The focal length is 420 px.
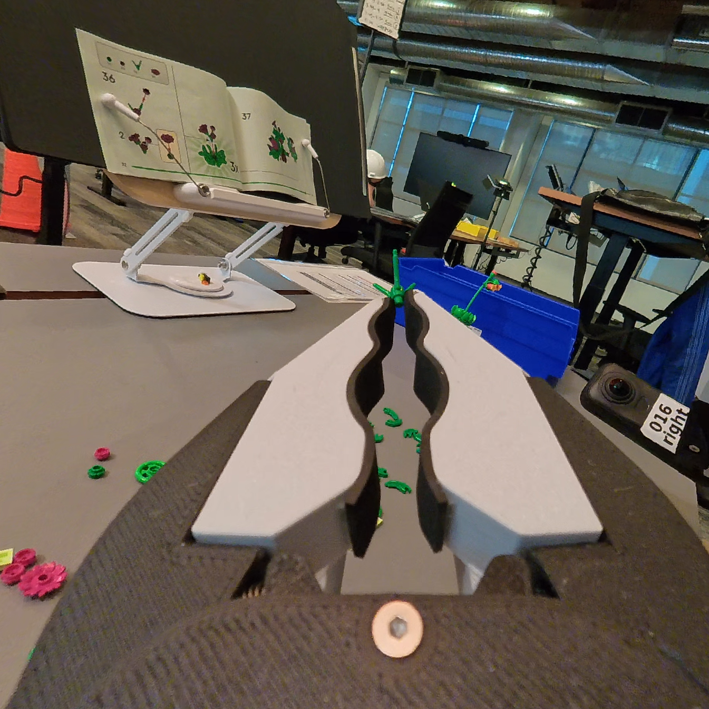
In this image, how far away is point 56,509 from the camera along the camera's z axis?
0.233 metres

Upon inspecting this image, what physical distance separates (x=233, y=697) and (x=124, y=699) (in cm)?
1.1

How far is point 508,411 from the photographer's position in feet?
0.276

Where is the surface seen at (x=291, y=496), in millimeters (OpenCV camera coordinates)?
(-10, 23, 72)

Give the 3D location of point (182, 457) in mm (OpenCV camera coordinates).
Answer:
(-30, 18, 81)

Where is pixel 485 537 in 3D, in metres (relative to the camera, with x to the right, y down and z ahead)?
(0.021, 0.029, 0.066)

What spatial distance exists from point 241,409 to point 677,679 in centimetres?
7.9

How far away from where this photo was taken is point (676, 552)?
5.8cm

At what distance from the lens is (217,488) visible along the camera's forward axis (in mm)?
75

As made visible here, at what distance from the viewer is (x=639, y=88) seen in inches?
170.25

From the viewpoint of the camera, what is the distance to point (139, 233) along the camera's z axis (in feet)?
11.047

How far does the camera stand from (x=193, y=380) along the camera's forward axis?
1.226ft

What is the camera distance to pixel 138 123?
1.174 ft

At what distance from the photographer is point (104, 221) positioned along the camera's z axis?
335.8 centimetres
